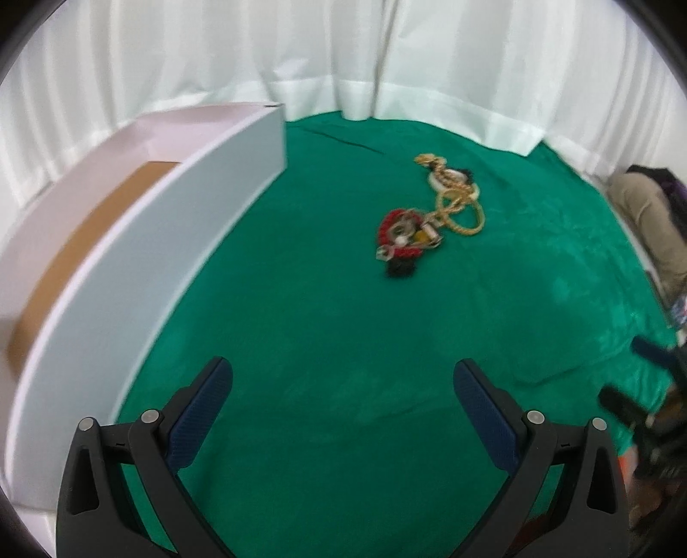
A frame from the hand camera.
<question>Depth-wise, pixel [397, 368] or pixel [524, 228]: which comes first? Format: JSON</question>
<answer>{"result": "pixel [397, 368]"}</answer>
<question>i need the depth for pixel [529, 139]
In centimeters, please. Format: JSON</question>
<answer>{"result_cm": 46.0}</answer>
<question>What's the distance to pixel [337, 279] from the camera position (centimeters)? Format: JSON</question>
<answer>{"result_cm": 23.5}</answer>
